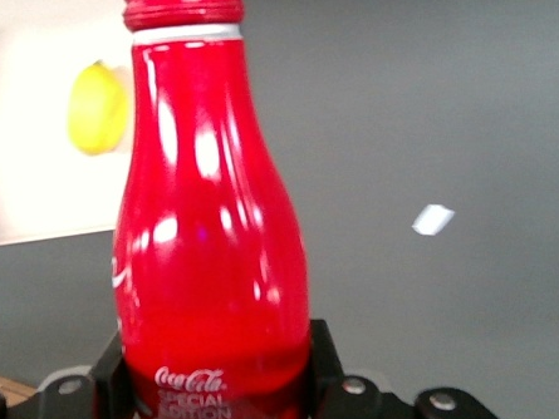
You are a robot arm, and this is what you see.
- Depth-wise, the bottle @ (206, 227) or the point at (411, 106): which comes first?
= bottle @ (206, 227)
- The bottle @ (206, 227) and the point at (264, 197): distance? Report lengths in mm. Just the number.
= 15
- Looking at this photo, would you say the point at (264, 197) is nearer to the camera than the point at (73, 198)?
= Yes.
